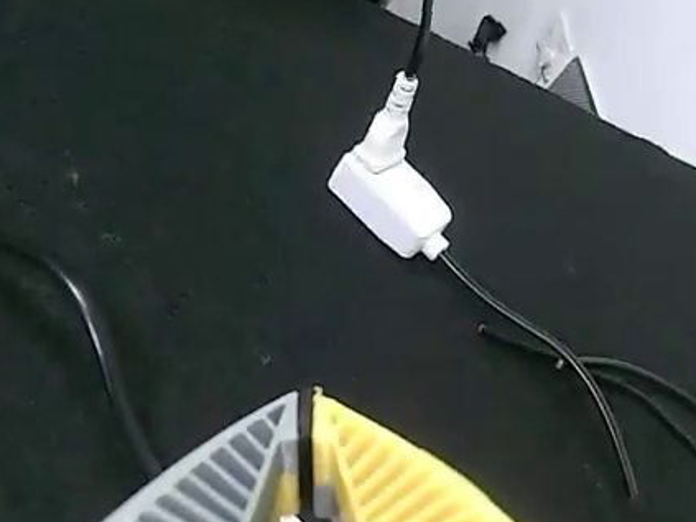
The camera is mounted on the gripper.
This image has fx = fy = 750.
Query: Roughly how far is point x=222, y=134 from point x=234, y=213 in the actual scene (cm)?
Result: Roughly 4.3cm in a straight line.
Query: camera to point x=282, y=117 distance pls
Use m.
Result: Point x=282, y=117 sits about 0.338m away.
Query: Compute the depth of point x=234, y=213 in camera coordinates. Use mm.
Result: Roughly 290mm.
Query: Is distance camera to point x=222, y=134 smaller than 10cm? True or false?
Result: false
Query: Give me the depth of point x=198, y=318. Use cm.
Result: Roughly 25.3cm from the viewpoint.
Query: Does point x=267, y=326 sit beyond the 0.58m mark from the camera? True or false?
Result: false
